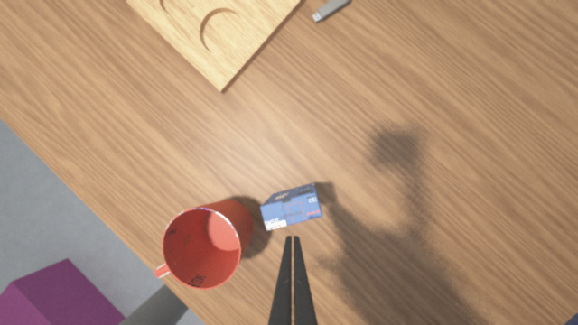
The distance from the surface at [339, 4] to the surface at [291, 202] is 0.206 m.
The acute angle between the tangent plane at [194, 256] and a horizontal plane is 84 degrees.
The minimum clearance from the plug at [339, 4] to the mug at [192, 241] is 0.211 m.
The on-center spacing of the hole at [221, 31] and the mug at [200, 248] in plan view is 0.215 m.
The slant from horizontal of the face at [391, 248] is 0 degrees.
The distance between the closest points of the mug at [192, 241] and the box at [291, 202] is 0.025 m.
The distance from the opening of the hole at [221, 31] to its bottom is 0.007 m.
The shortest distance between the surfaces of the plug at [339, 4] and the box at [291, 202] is 0.170 m.
